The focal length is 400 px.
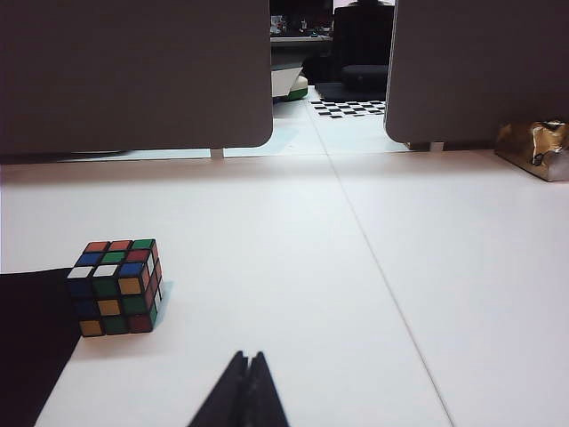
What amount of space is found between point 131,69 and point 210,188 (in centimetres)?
22.5

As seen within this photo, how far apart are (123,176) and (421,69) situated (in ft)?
1.686

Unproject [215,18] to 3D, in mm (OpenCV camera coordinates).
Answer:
(-109, -286, 600)

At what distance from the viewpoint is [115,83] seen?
63.8 centimetres

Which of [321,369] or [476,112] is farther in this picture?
[476,112]

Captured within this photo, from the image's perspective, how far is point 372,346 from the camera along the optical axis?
0.321 m

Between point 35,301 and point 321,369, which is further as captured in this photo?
point 35,301

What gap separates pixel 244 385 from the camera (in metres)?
0.091

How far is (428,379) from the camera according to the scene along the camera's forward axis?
0.293 metres

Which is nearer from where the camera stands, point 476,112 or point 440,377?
point 440,377

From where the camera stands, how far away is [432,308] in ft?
1.186

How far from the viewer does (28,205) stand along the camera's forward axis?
1.825 ft

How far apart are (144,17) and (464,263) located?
0.546 metres

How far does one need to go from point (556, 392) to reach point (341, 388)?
0.149 meters

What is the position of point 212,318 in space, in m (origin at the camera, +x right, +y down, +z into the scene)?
(-0.067, 0.092, 0.350)

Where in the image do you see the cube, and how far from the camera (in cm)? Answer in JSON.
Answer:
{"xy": [116, 286], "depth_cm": 31.4}

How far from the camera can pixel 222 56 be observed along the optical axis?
62.8 cm

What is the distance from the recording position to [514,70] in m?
0.668
